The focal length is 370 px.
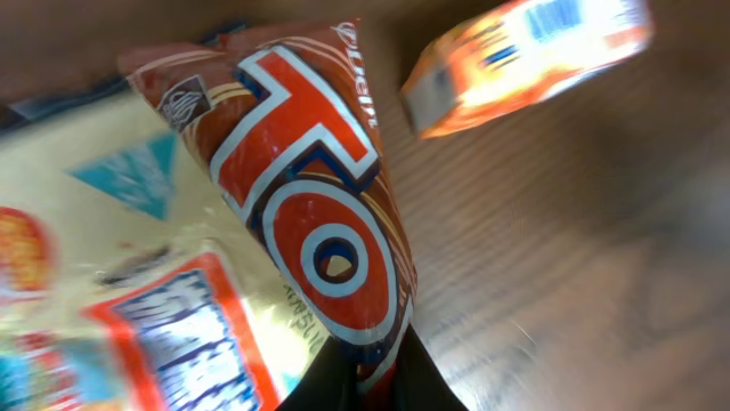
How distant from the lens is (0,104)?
0.469 feet

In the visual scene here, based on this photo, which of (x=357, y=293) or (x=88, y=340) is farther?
(x=88, y=340)

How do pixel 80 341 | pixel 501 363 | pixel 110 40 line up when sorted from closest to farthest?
pixel 80 341 → pixel 110 40 → pixel 501 363

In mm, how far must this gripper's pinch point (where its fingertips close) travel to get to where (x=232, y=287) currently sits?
54

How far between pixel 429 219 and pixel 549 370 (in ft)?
0.304

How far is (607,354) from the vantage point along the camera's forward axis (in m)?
0.178

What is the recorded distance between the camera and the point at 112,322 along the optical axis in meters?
0.113

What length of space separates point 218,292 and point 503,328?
0.412 feet

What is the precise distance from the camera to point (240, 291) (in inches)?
4.96

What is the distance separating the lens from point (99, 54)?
0.487 feet

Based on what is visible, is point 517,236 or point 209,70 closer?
point 209,70

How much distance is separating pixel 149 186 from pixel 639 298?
0.717ft

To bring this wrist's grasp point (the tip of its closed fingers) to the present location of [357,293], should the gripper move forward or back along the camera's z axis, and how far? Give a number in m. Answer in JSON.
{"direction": "back", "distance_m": 0.026}

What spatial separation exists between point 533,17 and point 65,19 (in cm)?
17.7

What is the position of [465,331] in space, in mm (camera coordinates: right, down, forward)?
(45, 57, 168)

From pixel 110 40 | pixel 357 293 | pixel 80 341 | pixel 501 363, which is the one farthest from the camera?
pixel 501 363

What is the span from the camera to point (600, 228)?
0.178 meters

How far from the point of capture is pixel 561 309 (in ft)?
0.574

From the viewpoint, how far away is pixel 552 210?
17.5 cm

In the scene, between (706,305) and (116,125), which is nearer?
(116,125)

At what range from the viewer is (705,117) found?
18.8 cm

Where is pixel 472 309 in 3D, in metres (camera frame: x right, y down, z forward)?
(0.048, 0.047, 0.169)

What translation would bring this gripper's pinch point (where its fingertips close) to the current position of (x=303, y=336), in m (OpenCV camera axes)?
(-0.023, 0.015, 0.042)

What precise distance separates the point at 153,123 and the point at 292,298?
75mm

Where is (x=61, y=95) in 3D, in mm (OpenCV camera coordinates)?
(-122, -44, 146)

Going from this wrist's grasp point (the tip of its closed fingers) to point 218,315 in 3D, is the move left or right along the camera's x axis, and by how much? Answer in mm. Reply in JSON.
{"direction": "left", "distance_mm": 49}

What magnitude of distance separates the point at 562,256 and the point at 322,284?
147 millimetres
